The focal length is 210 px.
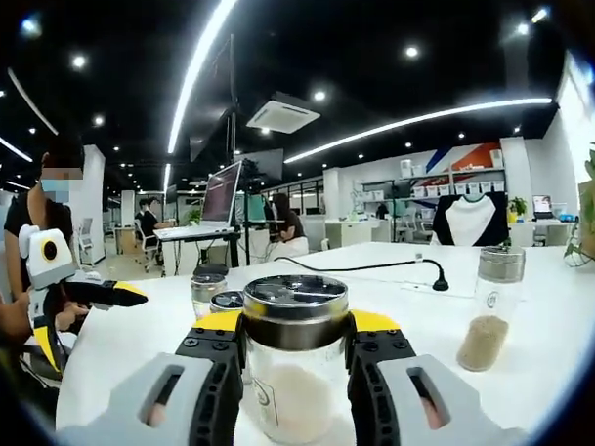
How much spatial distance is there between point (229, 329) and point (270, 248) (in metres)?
2.028

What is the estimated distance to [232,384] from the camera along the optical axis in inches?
2.12

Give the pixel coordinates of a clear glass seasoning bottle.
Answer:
[290,376]

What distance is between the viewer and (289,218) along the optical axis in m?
2.324

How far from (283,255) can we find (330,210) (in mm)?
3748

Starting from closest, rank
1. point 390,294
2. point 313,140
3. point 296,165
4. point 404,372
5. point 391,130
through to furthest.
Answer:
point 404,372
point 390,294
point 391,130
point 313,140
point 296,165

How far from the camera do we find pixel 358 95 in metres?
2.797

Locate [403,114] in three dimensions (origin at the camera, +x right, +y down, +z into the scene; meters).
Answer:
(2.084, -2.125, 3.270)

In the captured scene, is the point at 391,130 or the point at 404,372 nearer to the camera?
the point at 404,372

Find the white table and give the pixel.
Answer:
[552, 327]

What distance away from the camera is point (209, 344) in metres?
0.065

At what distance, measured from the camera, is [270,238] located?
236.9 cm

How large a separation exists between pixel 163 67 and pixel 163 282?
2.863m

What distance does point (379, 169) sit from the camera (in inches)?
206.16

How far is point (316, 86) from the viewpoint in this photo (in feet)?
8.581

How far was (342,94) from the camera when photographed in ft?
9.219

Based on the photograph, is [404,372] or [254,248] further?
[254,248]

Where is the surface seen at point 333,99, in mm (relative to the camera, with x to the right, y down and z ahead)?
(605, -2061, 2952)

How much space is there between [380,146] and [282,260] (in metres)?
5.259
